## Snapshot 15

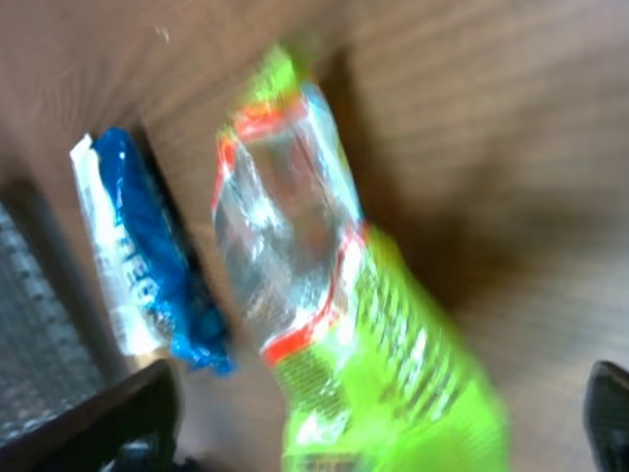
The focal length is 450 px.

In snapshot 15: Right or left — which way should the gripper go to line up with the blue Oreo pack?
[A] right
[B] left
[B] left
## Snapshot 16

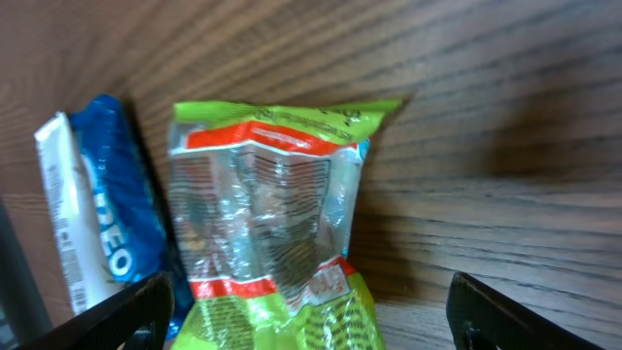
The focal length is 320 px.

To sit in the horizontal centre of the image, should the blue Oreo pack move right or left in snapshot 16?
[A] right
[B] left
[A] right
